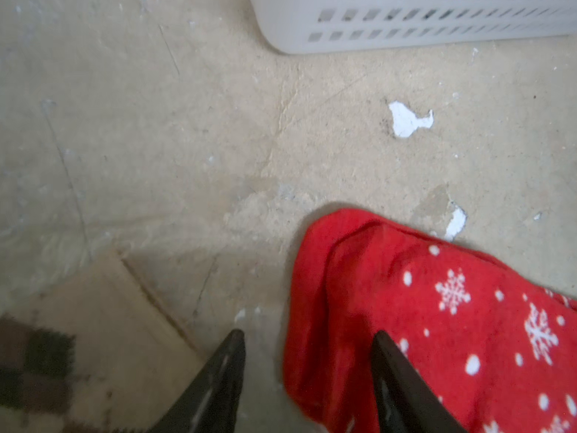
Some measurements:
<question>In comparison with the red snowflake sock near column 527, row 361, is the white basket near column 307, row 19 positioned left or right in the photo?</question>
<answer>Left</answer>
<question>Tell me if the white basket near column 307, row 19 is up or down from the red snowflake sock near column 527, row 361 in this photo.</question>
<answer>Up</answer>
